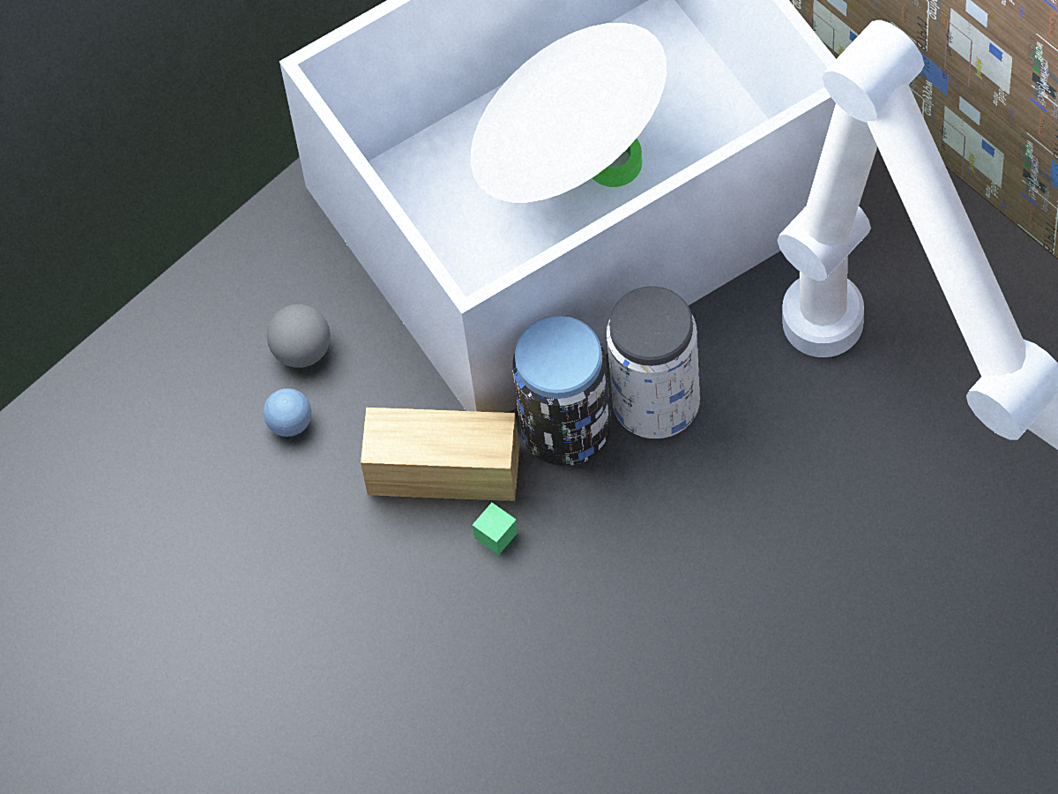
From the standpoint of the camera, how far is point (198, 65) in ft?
13.757

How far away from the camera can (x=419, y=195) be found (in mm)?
3840

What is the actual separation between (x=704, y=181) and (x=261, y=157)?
0.931 meters

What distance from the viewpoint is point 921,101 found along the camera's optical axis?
13.277 feet

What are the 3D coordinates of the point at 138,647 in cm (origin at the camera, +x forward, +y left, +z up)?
(365.5, 34.0, -21.8)

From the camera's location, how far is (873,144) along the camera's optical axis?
3.403 metres

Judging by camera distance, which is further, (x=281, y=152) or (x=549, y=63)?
(x=281, y=152)

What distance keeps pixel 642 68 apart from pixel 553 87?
102 mm

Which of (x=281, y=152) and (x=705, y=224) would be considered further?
(x=281, y=152)

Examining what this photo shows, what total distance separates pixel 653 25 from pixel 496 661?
2.146ft

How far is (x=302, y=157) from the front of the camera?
12.445ft

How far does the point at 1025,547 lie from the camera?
3.649m

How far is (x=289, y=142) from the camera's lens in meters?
4.446

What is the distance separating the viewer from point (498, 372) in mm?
3664

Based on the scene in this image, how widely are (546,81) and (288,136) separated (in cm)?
72.0

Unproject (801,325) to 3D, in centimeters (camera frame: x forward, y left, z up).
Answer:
(372.0, -24.2, 6.3)

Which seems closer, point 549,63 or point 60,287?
point 549,63
